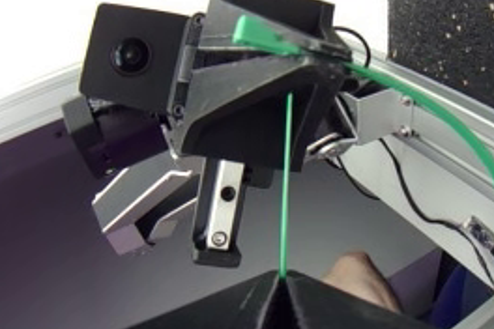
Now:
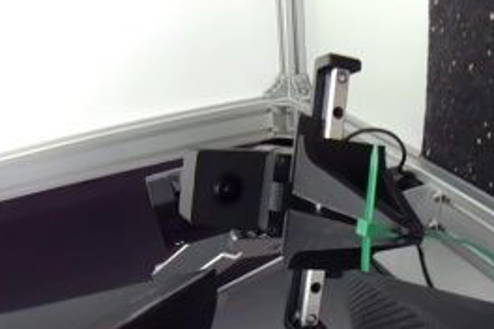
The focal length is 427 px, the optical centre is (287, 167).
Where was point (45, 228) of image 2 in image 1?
[28, 185]
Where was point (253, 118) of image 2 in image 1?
hidden
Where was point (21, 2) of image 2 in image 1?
out of view
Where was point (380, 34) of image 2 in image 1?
out of view
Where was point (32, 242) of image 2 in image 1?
[16, 201]
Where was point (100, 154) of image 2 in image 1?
[56, 94]
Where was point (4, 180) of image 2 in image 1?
out of view
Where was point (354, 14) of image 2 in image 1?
out of view
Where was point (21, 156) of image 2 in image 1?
out of view
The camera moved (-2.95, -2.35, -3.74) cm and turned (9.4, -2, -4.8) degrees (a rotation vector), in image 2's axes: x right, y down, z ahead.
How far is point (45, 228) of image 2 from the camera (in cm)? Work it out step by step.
In image 1: (28, 185)
Lens distortion: too large to triangulate
Estimated depth ≈ 212.3 cm
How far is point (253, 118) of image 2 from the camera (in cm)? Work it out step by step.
In image 1: hidden, so can't triangulate
Estimated depth ≈ 79.7 cm
